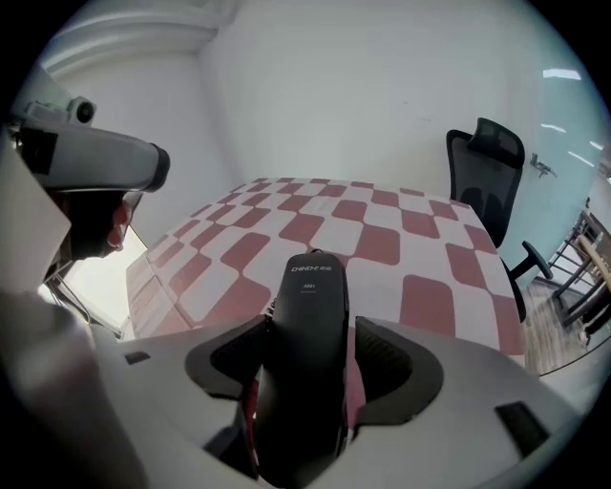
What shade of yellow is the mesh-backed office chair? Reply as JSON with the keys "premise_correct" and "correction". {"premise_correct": false, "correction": "The office chair is black, not yellow."}
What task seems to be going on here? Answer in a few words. Gripping a black handset
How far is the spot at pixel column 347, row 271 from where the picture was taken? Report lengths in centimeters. About 17.9 cm
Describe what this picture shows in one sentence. A gripper holds a black handset-like object above a surface with a red and white checkered cover, with another gripper-like device at the left and a black office chair at the right.
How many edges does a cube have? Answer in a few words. Twelve edges
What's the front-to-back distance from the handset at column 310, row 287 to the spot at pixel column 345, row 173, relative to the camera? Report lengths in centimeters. About 77.9 cm
